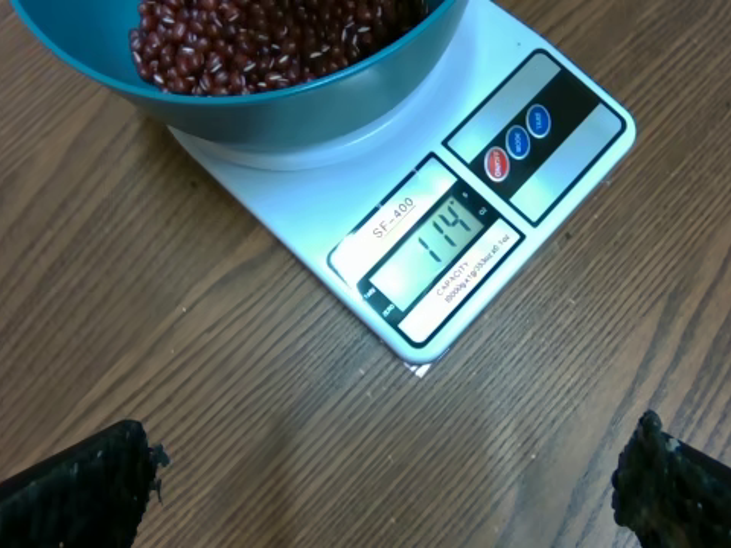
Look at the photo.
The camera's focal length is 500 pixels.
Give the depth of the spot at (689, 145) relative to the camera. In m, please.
0.228 metres
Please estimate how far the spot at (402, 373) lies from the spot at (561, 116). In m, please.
0.136 metres
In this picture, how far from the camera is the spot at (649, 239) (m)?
0.218 metres
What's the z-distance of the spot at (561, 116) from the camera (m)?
0.219 metres
